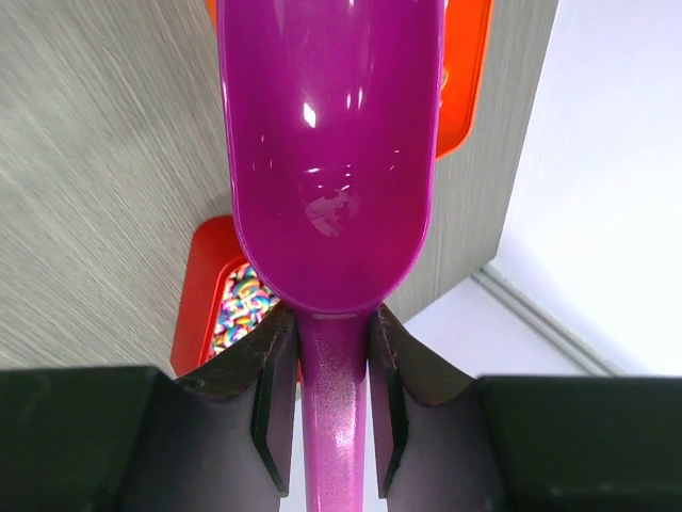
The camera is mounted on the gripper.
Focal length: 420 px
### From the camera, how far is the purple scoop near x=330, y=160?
14.0 cm

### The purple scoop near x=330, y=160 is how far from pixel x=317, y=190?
1.1 cm

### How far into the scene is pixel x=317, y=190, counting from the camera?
14.2 cm

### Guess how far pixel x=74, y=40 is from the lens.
21.5 cm

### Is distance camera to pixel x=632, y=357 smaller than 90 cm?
Yes

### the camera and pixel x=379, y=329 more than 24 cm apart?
No

